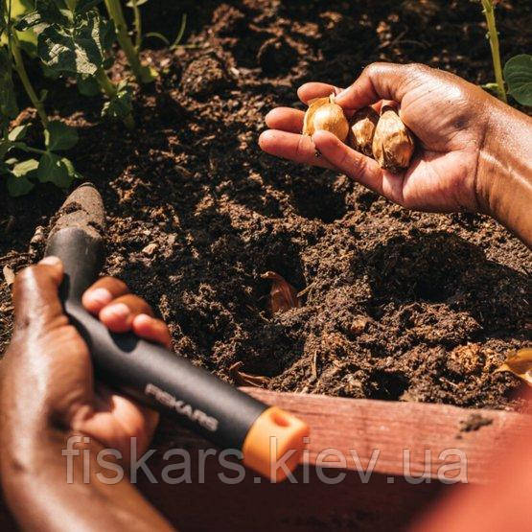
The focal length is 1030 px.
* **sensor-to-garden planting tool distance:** 522 millimeters
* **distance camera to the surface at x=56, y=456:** 497 millimeters
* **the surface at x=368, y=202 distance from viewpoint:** 752 millimeters
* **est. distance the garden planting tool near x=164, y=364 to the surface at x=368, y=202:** 280 millimeters
